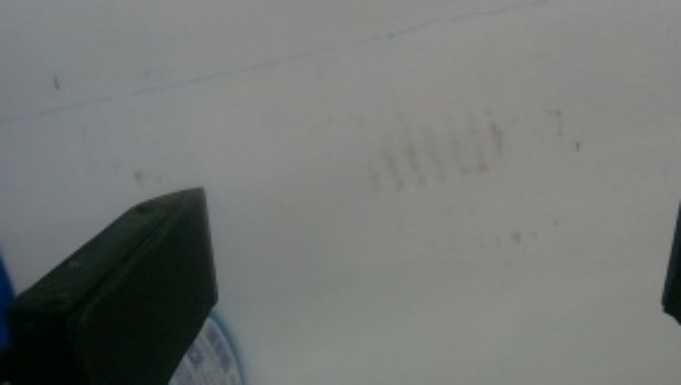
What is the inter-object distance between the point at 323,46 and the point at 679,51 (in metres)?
0.175

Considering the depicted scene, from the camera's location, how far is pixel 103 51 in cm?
23.7

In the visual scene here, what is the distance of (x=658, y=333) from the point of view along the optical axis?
261 millimetres

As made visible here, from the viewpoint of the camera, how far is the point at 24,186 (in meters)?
0.247

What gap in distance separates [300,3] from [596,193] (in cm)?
17.0

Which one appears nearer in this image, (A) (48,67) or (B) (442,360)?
(A) (48,67)

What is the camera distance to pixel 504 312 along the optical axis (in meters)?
0.257

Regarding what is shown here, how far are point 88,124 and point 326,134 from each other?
0.351 feet

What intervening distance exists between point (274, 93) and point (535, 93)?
0.124 metres

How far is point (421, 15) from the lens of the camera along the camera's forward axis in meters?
0.233

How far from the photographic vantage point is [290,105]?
24.1 centimetres

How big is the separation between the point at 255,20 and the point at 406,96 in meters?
0.077

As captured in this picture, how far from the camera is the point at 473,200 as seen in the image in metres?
0.247

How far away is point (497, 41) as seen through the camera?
235 millimetres

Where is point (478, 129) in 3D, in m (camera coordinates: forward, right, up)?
(0.242, 0.066, 0.030)

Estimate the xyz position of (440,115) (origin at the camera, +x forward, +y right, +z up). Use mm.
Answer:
(241, 48, 37)

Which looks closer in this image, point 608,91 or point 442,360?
point 608,91

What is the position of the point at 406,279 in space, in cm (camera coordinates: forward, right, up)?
(25.4, 3.3, -4.3)

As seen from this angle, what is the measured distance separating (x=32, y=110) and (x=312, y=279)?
148 mm

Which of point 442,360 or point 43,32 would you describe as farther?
point 442,360

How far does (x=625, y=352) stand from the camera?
262 mm
